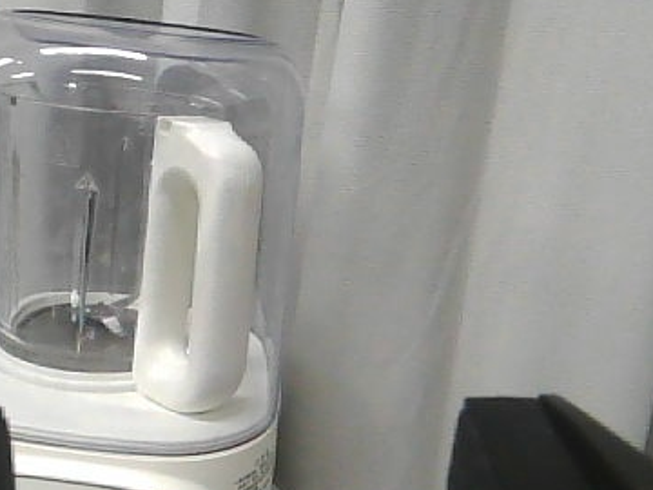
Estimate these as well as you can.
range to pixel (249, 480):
47.5 cm.
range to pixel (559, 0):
59.9 cm.
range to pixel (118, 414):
45.5 cm.
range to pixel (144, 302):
47.9 cm.
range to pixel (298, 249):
61.5 cm.
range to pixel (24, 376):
47.1 cm.
